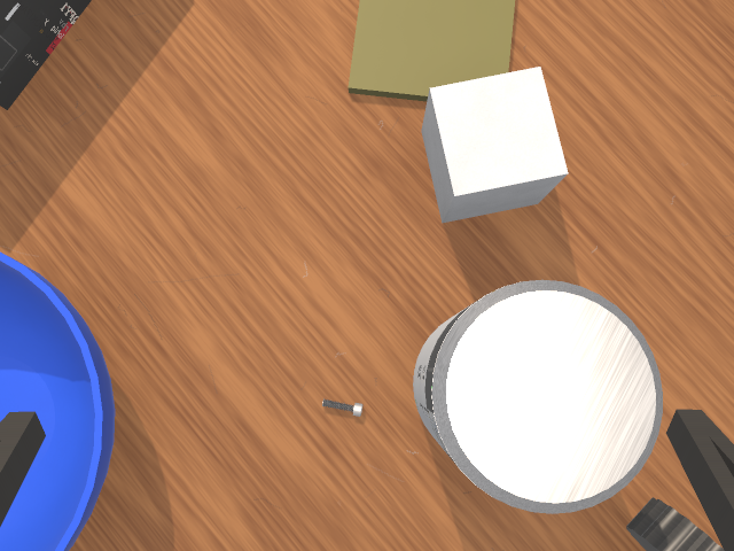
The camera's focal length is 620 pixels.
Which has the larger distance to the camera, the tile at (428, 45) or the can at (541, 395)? tile
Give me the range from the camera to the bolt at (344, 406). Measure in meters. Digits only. 0.299
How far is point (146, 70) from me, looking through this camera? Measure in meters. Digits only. 0.330
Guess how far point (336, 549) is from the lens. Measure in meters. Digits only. 0.294
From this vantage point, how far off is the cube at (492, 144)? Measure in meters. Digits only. 0.269
